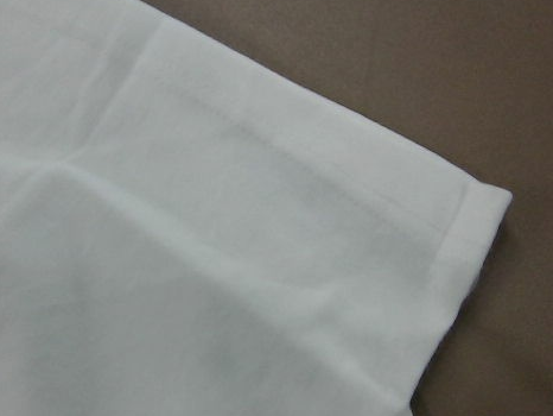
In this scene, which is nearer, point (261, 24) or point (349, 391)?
point (349, 391)

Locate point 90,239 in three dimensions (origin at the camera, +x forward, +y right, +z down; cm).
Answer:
(17.1, -5.7, 1.0)

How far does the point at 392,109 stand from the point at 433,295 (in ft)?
0.191

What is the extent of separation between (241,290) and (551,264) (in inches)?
3.52

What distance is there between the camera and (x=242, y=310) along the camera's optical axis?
0.530ft

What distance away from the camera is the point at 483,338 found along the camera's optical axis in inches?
6.00

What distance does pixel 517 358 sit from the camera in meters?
0.150

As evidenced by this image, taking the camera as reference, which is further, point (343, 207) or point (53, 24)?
point (53, 24)

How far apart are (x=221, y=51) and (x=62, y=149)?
61 millimetres

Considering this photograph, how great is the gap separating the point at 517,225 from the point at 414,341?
4.5 centimetres

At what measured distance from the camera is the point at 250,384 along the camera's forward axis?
15.6 cm

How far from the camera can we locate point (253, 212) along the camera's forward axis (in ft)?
0.552

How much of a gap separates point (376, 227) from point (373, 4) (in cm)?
7.4

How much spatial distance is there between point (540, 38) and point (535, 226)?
0.197 feet

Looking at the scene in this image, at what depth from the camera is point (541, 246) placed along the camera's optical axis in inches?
6.12

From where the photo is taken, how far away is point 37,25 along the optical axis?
0.190 meters

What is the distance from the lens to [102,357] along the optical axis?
0.162 meters

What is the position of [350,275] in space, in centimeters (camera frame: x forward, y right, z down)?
(16.0, 2.2, 2.0)

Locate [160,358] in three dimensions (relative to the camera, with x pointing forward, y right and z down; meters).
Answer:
(0.161, -0.033, 0.043)

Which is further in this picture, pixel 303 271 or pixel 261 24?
pixel 261 24

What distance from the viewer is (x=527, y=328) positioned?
151 millimetres
